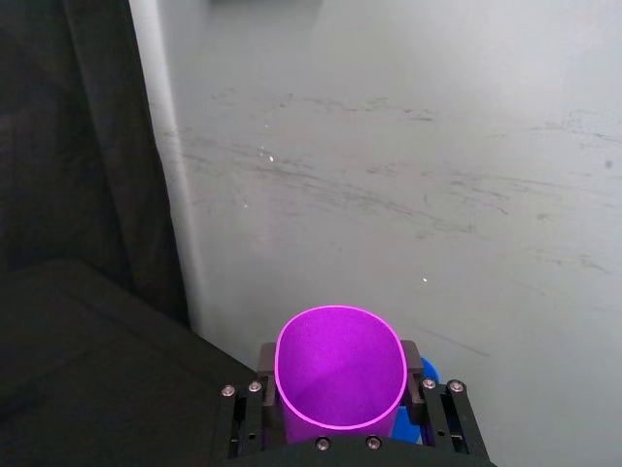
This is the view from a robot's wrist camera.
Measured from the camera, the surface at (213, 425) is 40.2 cm away.
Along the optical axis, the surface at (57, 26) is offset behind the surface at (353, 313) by 46.8 cm.
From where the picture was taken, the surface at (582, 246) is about 43.3 cm away.
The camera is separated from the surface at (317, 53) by 57.6 cm.
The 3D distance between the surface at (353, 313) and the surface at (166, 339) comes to 43.8 cm.
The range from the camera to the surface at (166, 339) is 52.9 cm.
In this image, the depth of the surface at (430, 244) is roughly 56.0 cm.
